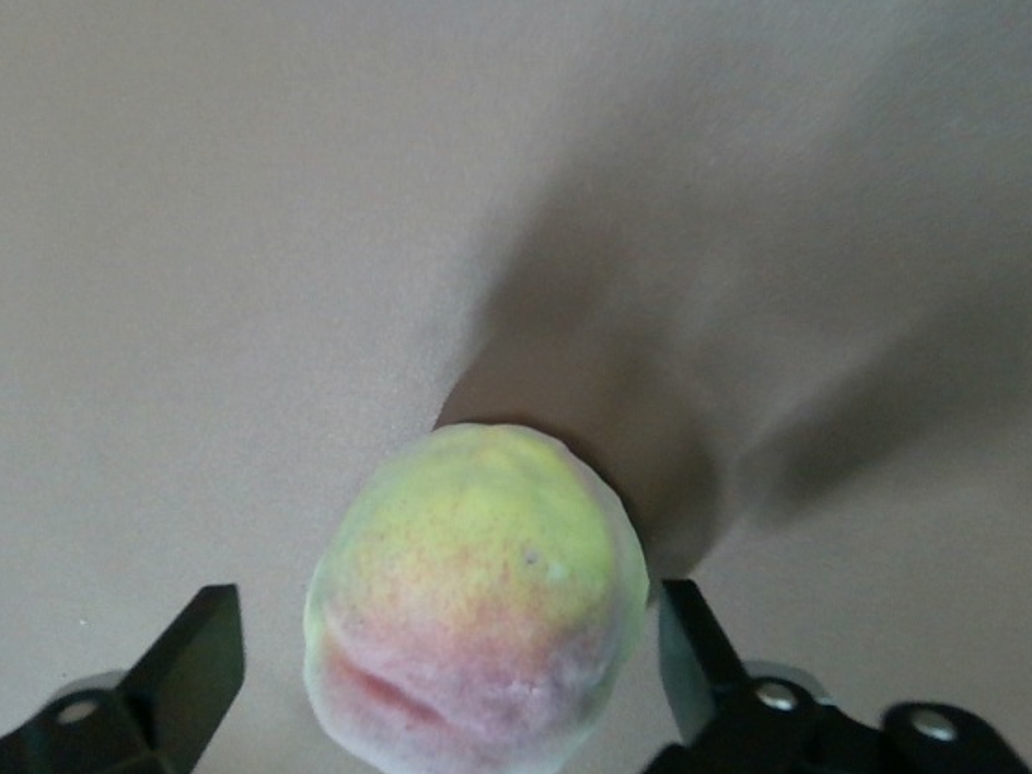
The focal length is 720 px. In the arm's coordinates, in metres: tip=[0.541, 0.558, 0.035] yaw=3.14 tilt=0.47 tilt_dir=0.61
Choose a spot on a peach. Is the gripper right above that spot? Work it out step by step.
Peach: pixel (477, 598)
Going straight down, the gripper lands at: (452, 598)
Offset right in the picture ≈ 0.017 m
Offset up in the picture ≈ 0.025 m
Picture right, in the arm's axes = (cos(yaw), sin(yaw)) = (cos(3.14), sin(3.14)) = (-1.000, 0.002)
Picture up, in the arm's axes = (-sin(yaw), cos(yaw)) = (-0.002, -1.000)
Move = offset right · picture right + offset up · picture up = 0.017 · (-1.000, 0.002) + 0.025 · (-0.002, -1.000) = (-0.017, -0.025) m
New position = tip + move = (0.541, 0.558) + (-0.017, -0.025) = (0.524, 0.533) m
Distance to move = √((-0.017)² + (-0.025)²) = 0.030 m
Lined up (within 0.02 m)? 0.030 ≥ 0.02, so no
